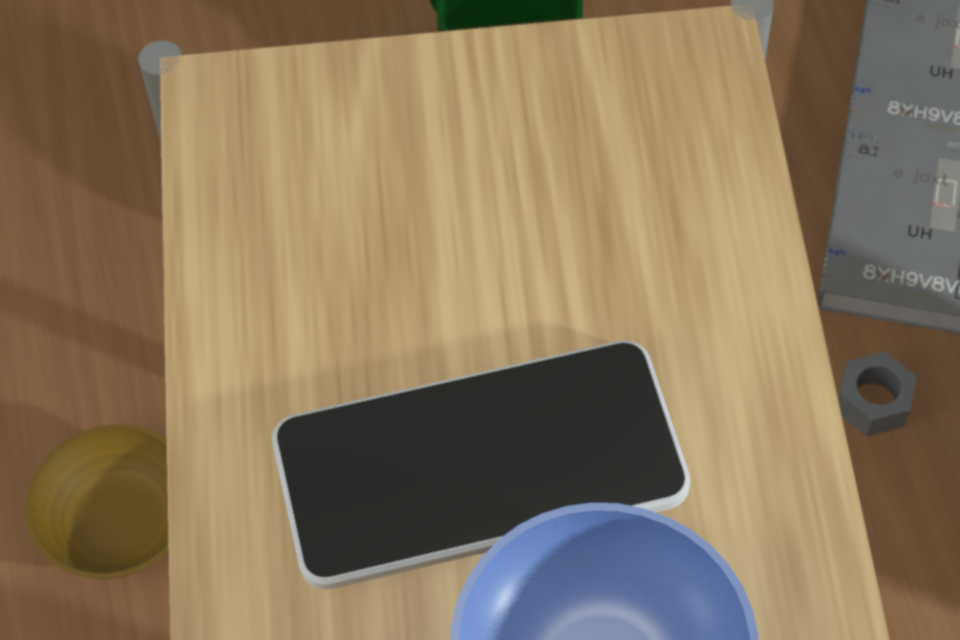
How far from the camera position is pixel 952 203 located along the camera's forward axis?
115.1cm

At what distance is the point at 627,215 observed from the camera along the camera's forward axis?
2.642 feet

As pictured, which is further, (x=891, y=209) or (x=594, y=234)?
(x=891, y=209)

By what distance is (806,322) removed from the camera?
0.778 meters

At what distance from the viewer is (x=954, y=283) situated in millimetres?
1123

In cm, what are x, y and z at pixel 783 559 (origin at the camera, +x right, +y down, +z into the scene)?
(11.2, 8.9, 72.7)

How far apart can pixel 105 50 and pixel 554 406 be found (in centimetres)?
59.8

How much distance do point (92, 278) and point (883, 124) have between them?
18.92 inches

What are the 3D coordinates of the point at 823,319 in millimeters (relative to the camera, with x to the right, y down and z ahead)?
(198, 0, 1136)

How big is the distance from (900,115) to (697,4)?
156 millimetres

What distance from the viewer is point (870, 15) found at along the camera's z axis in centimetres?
122.3

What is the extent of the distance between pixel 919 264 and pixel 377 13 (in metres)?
0.380

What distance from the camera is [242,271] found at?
0.796m

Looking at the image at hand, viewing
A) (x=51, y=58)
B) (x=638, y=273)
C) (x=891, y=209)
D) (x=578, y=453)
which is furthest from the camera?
(x=51, y=58)

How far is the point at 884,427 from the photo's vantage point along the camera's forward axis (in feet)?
3.583

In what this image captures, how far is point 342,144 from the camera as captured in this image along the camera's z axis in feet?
2.712

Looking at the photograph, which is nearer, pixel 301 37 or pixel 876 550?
pixel 876 550
